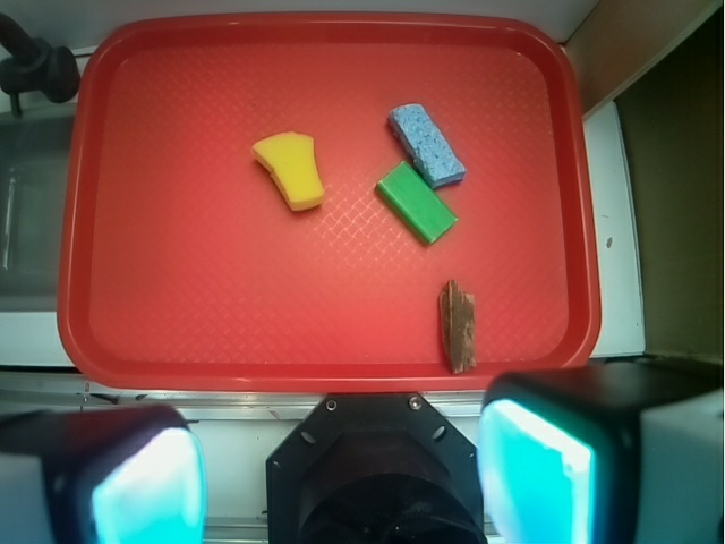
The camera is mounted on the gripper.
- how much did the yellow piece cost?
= can't tell from the photo
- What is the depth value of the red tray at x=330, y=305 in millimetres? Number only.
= 284
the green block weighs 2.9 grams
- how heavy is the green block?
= the green block weighs 2.9 grams.
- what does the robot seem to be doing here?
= it looks like it's getting ready to pick up or sort the small objects on the tray.
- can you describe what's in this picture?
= a red tray with a textured surface is seen from above, with a yellow piece, a blue speckled block, a green block and a brown wood-like piece on it. dark gripper parts with bright cyan glowing areas show at the bottom of the view. there are white and grey surfaces around the tray.
